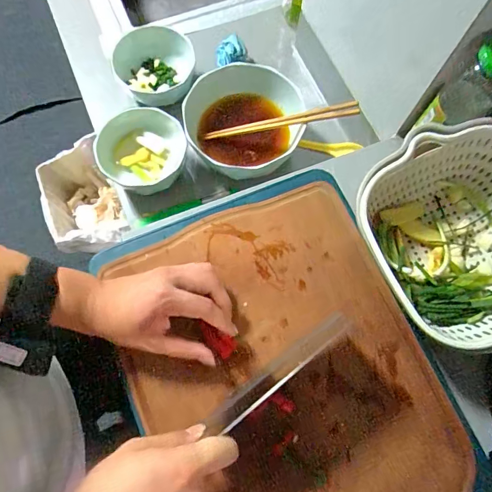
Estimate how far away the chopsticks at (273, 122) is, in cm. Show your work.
Edge pixels: (204, 139), (359, 106)
True size ~ 22.7 cm
Size in pixels = sqrt((359 - 204)**2 + (139 - 106)**2) = 158 px
Focal length ~ 390 px
Depth = focal length * true size / size in pixels = 390 * 22.7 / 158 = 56.0 cm
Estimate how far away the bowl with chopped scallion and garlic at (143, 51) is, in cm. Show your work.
Edge pixels: (111, 63), (195, 63)
True size ~ 13.4 cm
Size in pixels = 195 - 111 = 84 px
Depth = focal length * true size / size in pixels = 390 * 13.4 / 84 = 62.2 cm
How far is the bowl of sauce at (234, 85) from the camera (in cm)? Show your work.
Edge pixels: (181, 107), (306, 107)
True size ~ 18.8 cm
Size in pixels = 306 - 181 = 125 px
Depth = focal length * true size / size in pixels = 390 * 18.8 / 125 = 58.7 cm
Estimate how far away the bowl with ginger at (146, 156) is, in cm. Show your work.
Edge pixels: (93, 149), (186, 149)
True size ~ 13.6 cm
Size in pixels = 186 - 93 = 93 px
Depth = focal length * true size / size in pixels = 390 * 13.6 / 93 = 57.0 cm
